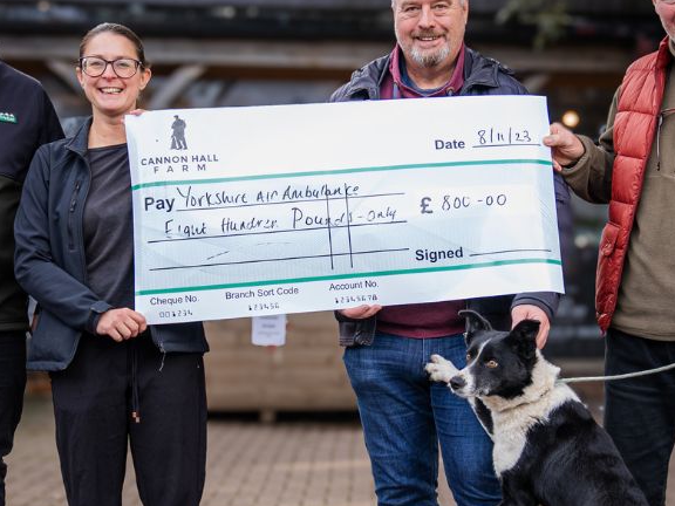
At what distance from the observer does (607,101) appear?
13.8m

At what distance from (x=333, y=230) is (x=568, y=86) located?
8.52 metres

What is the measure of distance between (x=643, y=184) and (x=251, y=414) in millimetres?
7492

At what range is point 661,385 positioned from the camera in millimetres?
3987

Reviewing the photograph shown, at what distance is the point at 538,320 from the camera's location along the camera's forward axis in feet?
11.9

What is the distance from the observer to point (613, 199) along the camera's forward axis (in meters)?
4.01

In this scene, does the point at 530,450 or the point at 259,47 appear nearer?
the point at 530,450

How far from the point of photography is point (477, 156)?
13.0 ft

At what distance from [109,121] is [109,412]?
2.99 feet

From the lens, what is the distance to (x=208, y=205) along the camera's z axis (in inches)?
158

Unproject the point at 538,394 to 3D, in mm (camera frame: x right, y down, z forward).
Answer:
(570, 401, 3607)

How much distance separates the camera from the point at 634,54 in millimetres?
11183

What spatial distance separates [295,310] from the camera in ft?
13.3

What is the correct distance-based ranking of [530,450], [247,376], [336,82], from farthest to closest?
[336,82] > [247,376] > [530,450]

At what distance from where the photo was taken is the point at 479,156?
3962mm

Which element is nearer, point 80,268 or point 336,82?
point 80,268

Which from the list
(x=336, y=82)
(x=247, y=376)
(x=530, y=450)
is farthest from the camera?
(x=336, y=82)

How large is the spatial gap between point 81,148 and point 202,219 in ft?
1.40

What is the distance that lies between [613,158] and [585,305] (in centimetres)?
863

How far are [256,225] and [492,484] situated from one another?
1.09 meters

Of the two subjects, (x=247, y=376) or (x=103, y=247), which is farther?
(x=247, y=376)

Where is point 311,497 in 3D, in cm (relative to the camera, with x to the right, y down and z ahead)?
(-15, 143, 741)

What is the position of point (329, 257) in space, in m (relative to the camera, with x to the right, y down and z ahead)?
(-0.02, 0.01, 3.99)
